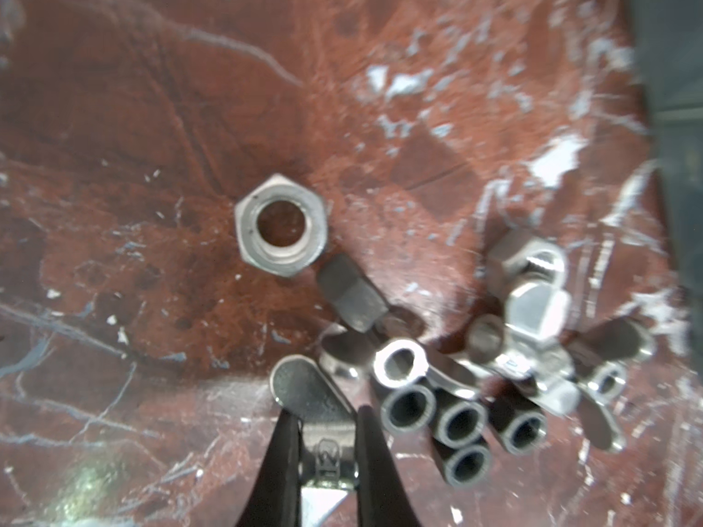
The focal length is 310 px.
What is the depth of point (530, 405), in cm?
12.7
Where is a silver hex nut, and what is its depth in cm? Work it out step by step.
Pixel: (282, 260)
Opposite edges: (236, 204), (323, 249)
Apparent size = √((323 - 236)² + (249 - 204)²) = 98 px
Actual size ≈ 2.5 cm
Distance from the camera = focal length · actual size / apparent size = 310 · 2.5 / 98 = 7.9 cm
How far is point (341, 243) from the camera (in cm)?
10.0
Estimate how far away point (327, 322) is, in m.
0.106
